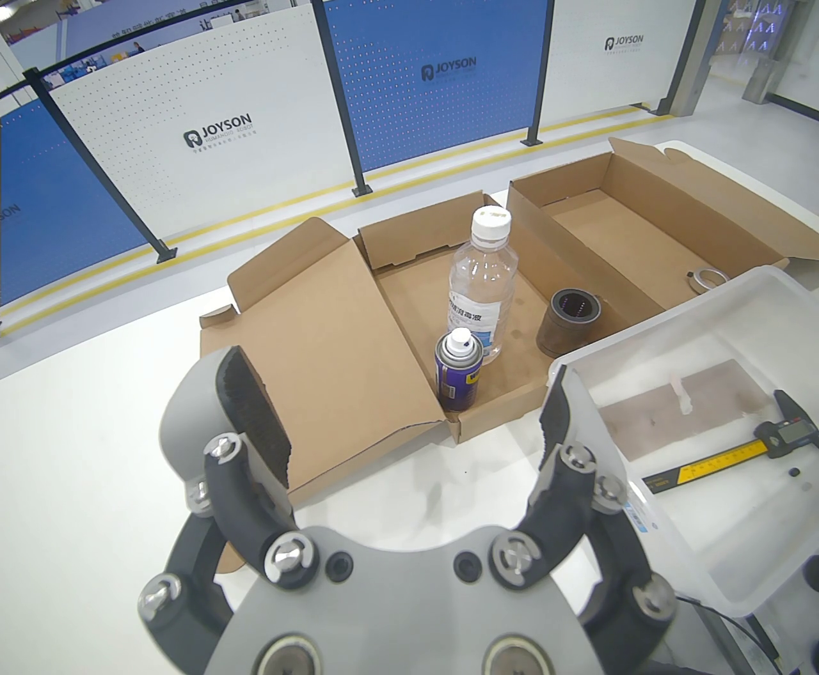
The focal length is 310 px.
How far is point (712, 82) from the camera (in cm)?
285.2
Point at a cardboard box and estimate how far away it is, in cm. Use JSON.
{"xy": [641, 217], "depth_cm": 49.7}
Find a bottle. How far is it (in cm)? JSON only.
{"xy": [484, 266], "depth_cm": 26.3}
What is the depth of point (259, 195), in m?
2.089
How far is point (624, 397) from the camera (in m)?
0.329
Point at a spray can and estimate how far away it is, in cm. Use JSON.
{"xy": [459, 352], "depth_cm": 26.5}
